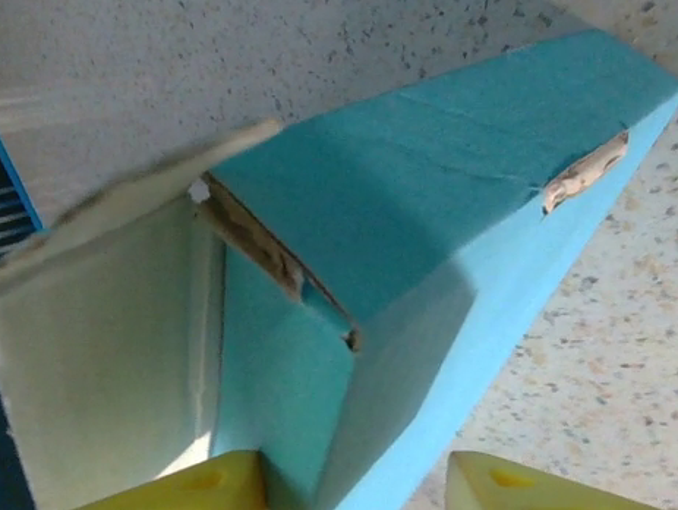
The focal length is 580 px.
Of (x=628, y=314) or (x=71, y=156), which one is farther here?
(x=71, y=156)

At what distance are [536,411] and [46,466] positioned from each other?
17.3 centimetres

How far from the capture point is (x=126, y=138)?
399 millimetres

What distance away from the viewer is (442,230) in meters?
0.072

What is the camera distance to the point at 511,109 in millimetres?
104

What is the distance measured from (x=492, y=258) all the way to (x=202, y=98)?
0.258 meters

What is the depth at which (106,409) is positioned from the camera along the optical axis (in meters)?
0.084

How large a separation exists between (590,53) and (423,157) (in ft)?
0.264

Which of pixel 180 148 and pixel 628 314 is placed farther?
pixel 180 148

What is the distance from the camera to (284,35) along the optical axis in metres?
0.245

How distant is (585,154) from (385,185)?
0.042 metres

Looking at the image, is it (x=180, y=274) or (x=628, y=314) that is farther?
(x=628, y=314)

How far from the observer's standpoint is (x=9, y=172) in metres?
0.716

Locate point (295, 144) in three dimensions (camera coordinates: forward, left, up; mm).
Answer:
(79, 6, 15)

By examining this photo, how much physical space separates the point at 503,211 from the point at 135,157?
364 mm

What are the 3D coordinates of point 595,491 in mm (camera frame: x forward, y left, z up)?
(74, -34, -31)

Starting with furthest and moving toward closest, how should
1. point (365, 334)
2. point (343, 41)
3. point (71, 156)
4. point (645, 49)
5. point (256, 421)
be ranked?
point (71, 156), point (343, 41), point (645, 49), point (256, 421), point (365, 334)

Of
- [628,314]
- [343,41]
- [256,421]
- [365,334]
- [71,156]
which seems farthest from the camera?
[71,156]

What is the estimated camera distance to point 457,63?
18.8 centimetres

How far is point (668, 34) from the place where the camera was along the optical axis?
14.1 centimetres

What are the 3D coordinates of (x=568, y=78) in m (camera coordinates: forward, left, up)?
(0.122, -0.049, 0.038)

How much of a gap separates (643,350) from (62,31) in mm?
431

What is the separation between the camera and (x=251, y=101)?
278mm
